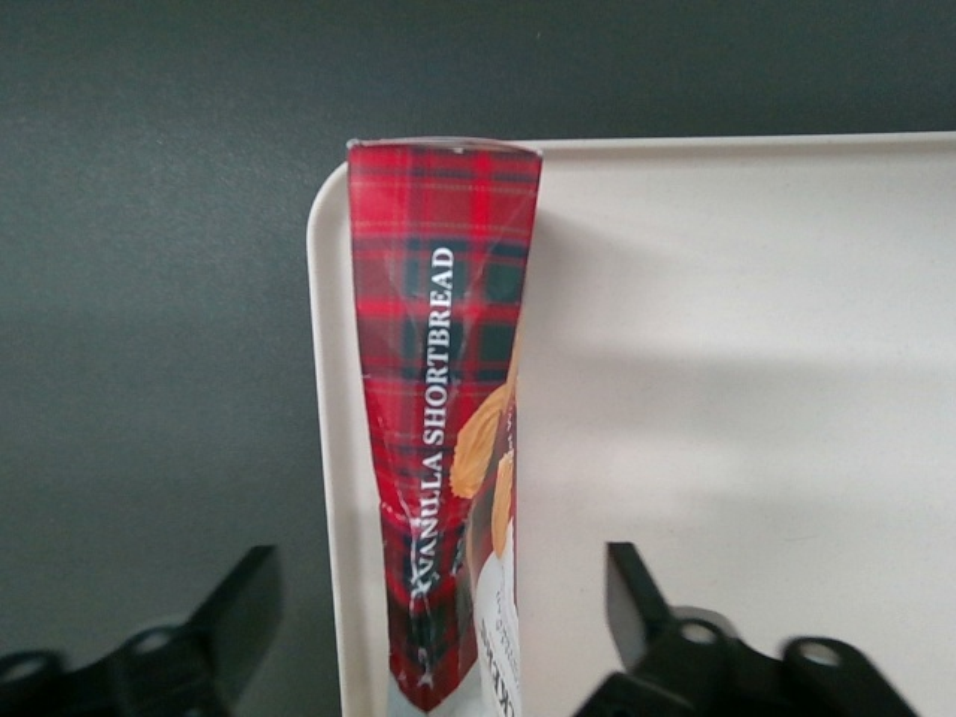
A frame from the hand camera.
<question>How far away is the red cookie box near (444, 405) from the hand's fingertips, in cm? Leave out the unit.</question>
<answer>6.3</answer>
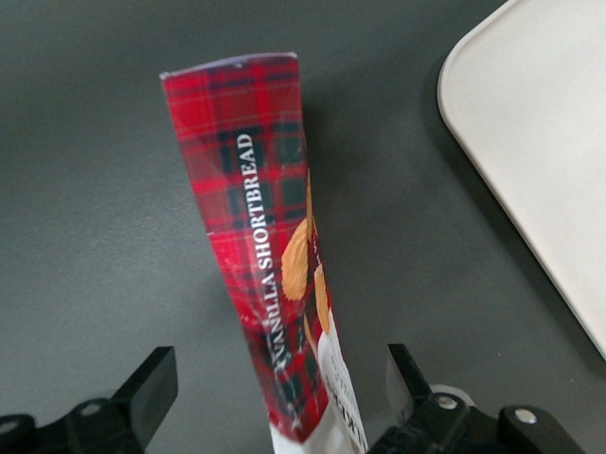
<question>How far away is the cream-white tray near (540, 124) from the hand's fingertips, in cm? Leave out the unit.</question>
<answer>20.0</answer>
